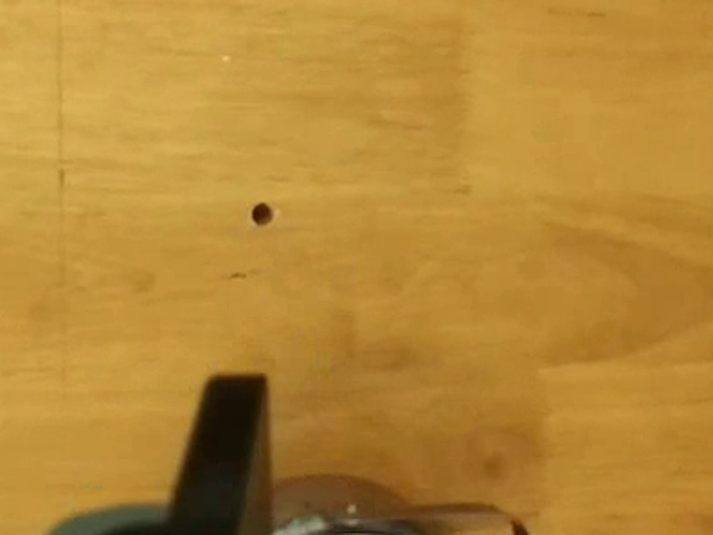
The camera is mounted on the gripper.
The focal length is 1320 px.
From where the picture was taken, point (452, 480) is about 57cm away.
The estimated distance from point (143, 314) to point (308, 276) is 7cm.
The range from the camera to point (143, 314) is 53cm.
The distance from the camera to point (535, 258) is 56cm.
In this image, the depth of point (308, 276) is roughly 55cm.
